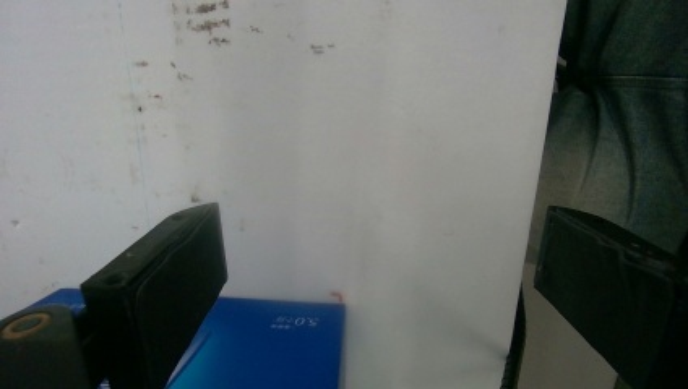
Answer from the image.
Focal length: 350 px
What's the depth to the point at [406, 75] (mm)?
242 millimetres or so.
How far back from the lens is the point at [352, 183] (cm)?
26.3 centimetres, roughly.
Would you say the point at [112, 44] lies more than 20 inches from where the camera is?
nope
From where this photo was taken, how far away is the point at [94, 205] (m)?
Roughly 0.277 metres from the viewpoint.
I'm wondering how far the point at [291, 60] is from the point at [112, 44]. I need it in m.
approx 0.127 metres
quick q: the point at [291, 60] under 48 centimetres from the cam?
yep
